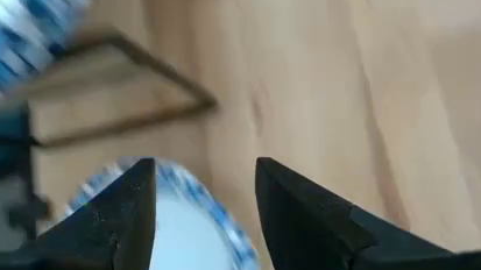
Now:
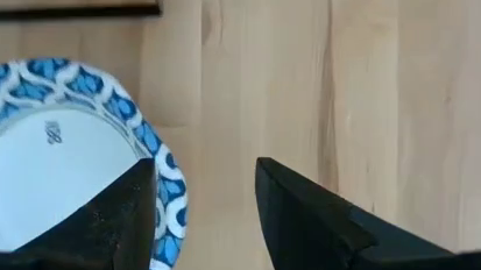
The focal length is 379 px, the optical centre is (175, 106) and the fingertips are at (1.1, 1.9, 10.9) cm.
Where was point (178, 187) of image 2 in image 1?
[249, 256]
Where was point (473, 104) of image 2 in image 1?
out of view
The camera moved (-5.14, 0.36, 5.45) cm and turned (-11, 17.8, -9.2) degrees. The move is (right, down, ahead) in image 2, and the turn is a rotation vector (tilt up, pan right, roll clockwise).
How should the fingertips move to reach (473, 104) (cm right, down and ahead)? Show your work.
Match in image 1: out of view, so can't triangulate
Depth by eye ≈ 26.1 cm
Right of the camera ≈ 20.9 cm
Down from the camera ≈ -0.2 cm
From the fingertips = (right, down, depth) − fingertips = (20.9, -0.2, 26.1) − (1.1, 1.9, 10.9) = (19.8, -2.1, 15.2) cm
Between the fingers? no
